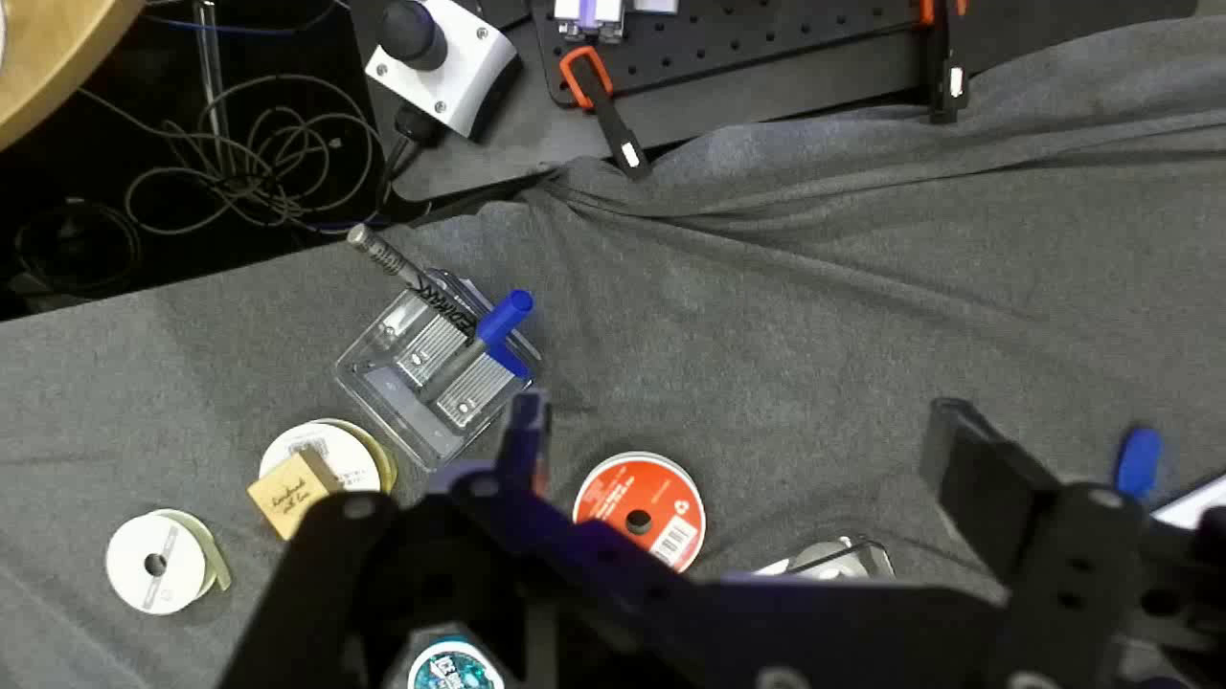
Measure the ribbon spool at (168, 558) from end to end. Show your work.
Actual span ≈ 9.6 cm
Endpoints: (111, 584), (214, 538)
Span in pixels = sqrt((214 - 111)^2 + (584 - 538)^2) = 113 px
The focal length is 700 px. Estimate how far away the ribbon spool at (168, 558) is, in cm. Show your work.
Depth = focal length * actual span / span in pixels = 700 * 9.6 / 113 = 59.5 cm
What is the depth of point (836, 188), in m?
0.512
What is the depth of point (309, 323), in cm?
58.4
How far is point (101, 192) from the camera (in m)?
1.472
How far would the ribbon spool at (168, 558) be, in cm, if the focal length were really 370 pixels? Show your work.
Depth = focal length * actual span / span in pixels = 370 * 9.6 / 113 = 31.4 cm
